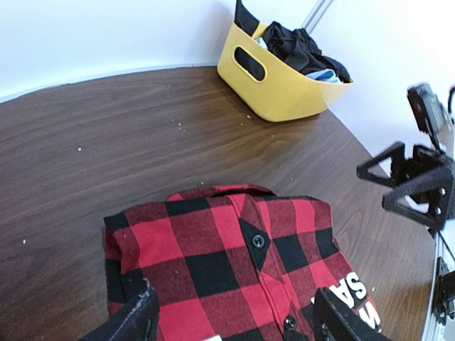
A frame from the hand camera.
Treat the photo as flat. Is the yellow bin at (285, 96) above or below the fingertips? above
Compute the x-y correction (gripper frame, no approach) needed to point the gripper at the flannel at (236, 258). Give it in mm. 1 millimetre to the right / 67 millimetres down
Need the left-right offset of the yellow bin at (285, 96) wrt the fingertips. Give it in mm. 79 millimetres to the right
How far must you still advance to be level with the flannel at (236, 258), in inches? 3.8 inches
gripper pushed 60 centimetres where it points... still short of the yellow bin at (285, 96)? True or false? false
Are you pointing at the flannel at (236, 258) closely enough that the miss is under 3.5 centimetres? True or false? false
